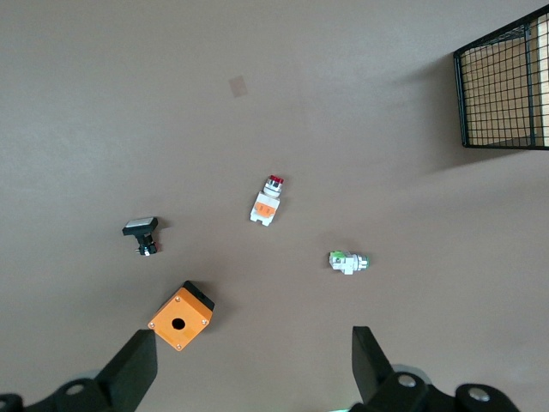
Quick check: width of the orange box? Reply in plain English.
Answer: roughly 0.095 m
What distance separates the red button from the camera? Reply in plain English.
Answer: 0.548 m, roughly.
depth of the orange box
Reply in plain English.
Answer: Roughly 0.547 m from the viewpoint.
